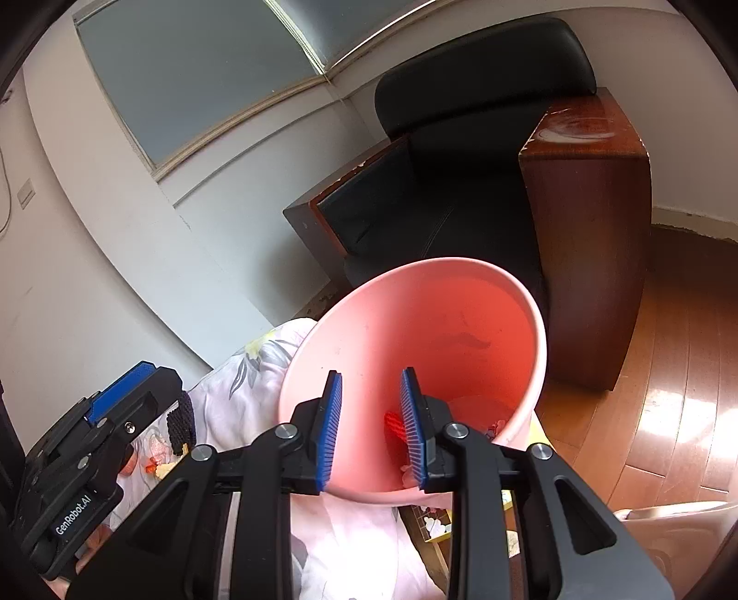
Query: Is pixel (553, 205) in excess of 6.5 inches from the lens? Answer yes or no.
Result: Yes
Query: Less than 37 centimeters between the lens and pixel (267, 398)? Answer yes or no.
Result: Yes
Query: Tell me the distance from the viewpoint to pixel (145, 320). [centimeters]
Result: I'd estimate 78.6 centimeters.
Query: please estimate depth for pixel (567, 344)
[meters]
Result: Looks like 0.458 meters.
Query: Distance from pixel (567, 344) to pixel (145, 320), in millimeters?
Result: It's about 1242 millimeters.
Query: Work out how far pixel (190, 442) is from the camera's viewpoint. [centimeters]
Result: Close to 29.8 centimeters.
